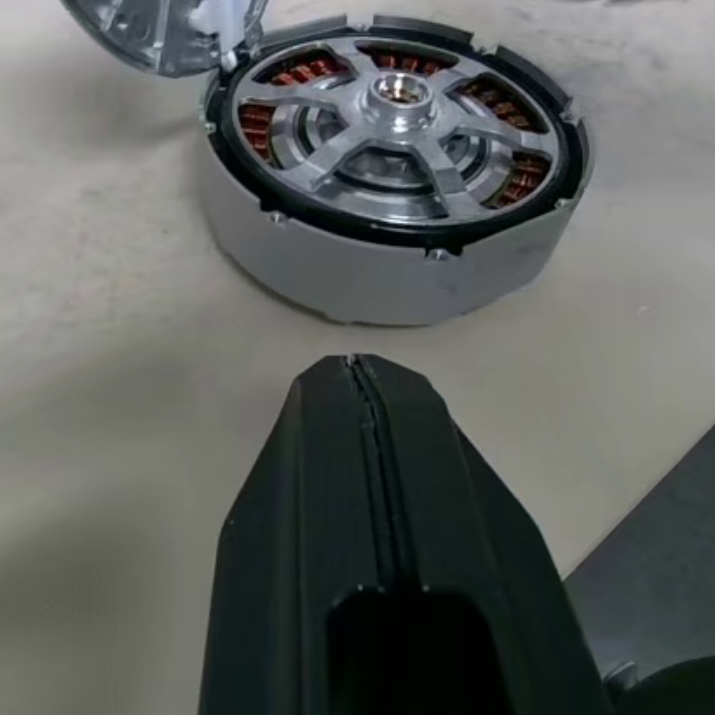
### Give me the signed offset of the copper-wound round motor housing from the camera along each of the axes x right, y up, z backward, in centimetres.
(2.4, 3.3, -16.1)

